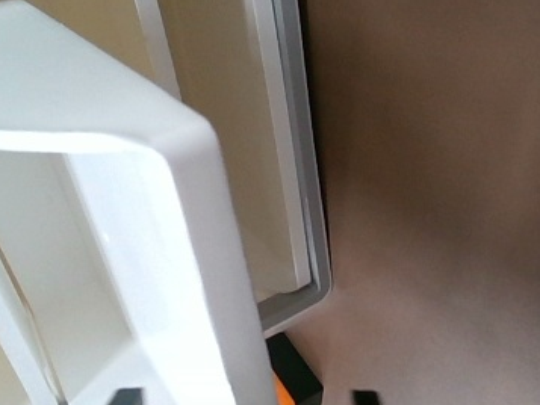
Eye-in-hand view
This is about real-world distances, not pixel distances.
The vector from the point at (498, 126) to the point at (239, 387) has a length of 0.17 metres.
The distance between the lens and the point at (353, 177) is 0.37 metres.
The point at (32, 292) lies at a distance from the point at (440, 97) of about 0.25 metres.
The distance between the lens and the point at (440, 97) is 0.28 metres.
Measured from the camera, the point at (239, 387) is 0.15 metres away.
